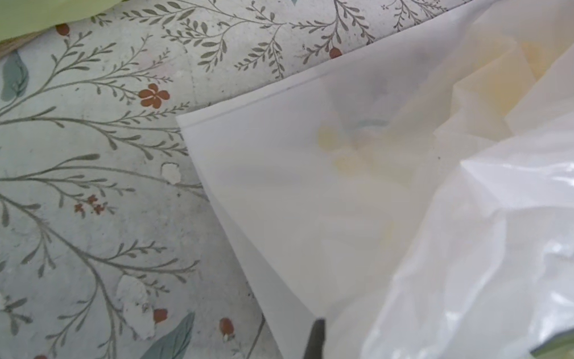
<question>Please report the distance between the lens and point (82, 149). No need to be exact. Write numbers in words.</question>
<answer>two hundred nine millimetres</answer>
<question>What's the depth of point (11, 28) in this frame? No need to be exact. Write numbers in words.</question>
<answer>one hundred fifty-one millimetres</answer>
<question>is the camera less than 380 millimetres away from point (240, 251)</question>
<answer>yep</answer>
